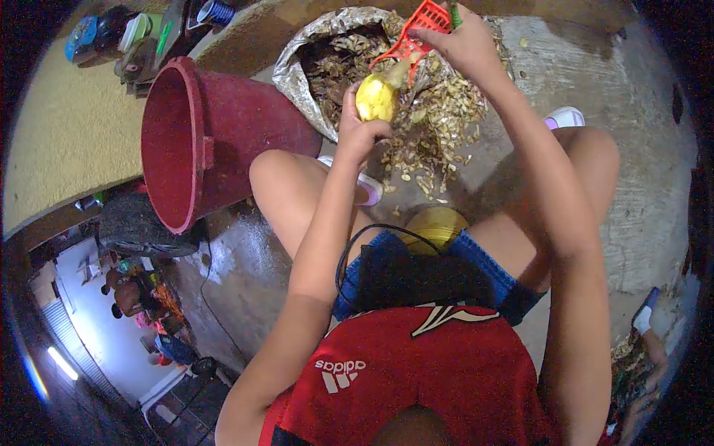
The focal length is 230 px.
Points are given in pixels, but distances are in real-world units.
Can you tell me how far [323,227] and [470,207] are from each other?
56.7 centimetres

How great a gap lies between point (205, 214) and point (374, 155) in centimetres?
108.6

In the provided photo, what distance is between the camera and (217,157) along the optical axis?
3.338 feet

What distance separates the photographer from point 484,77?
17.1 centimetres

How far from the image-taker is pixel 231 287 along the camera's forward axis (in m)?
1.31

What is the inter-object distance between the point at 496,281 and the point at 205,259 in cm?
162.6

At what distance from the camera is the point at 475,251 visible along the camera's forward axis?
13.12 inches

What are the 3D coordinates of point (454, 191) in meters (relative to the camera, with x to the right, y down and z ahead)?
(0.322, -0.099, 0.697)

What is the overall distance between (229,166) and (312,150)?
612mm

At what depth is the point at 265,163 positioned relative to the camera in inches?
14.41

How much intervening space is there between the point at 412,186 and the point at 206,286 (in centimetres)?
164.0

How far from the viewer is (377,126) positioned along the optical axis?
0.29m

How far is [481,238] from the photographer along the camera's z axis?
0.72 meters

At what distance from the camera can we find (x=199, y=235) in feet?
4.17

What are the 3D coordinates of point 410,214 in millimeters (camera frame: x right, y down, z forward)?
(189, -23, 776)

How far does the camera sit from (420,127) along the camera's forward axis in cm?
65.2

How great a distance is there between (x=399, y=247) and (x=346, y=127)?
0.730 ft

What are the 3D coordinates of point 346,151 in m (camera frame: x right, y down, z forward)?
(-0.013, -0.094, 0.297)
